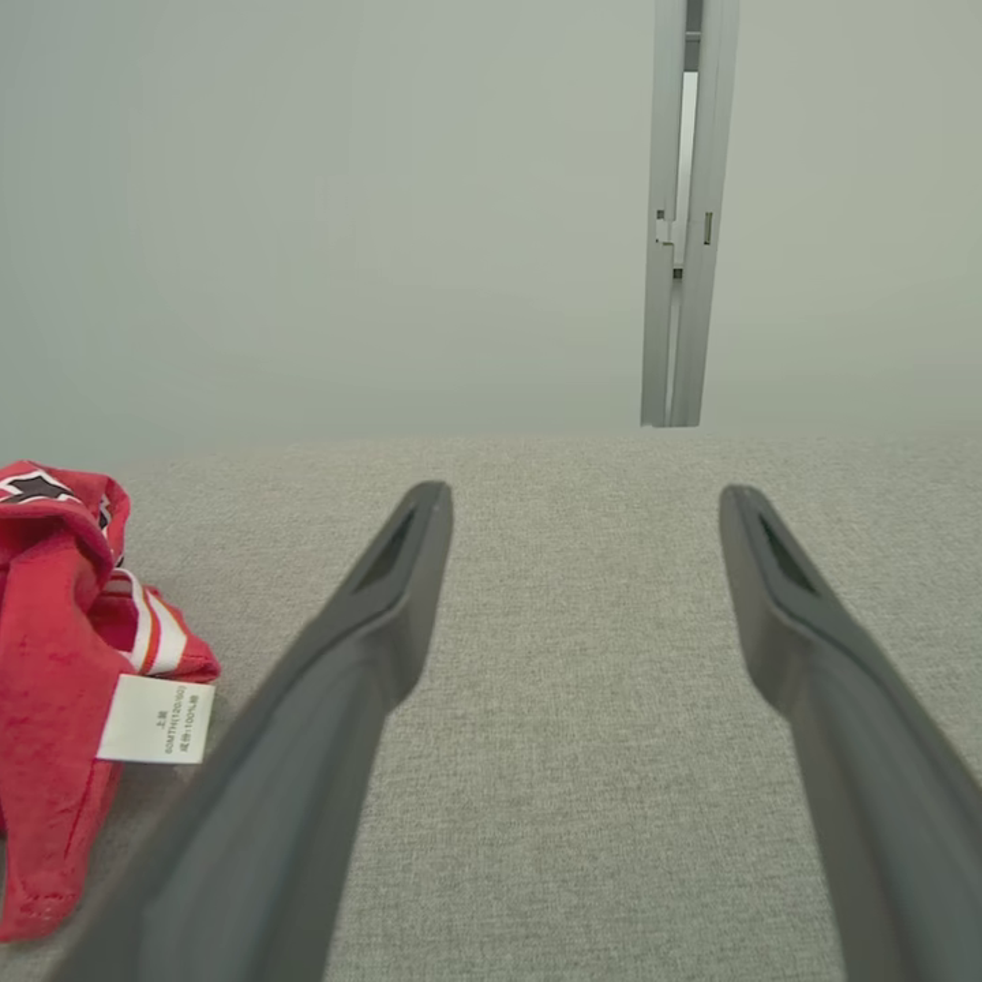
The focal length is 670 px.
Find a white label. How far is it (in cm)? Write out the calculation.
Pixel: (161, 711)
Edge pixels: (150, 761), (162, 679)
Size in the image = √((162 − 150)² + (761 − 679)²) = 83 px
Actual size ≈ 2.6 cm
Depth = focal length × actual size / size in the image = 670 × 2.6 / 83 = 21.0 cm
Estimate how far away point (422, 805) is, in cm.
23.5
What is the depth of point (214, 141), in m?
0.682
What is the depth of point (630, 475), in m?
0.444
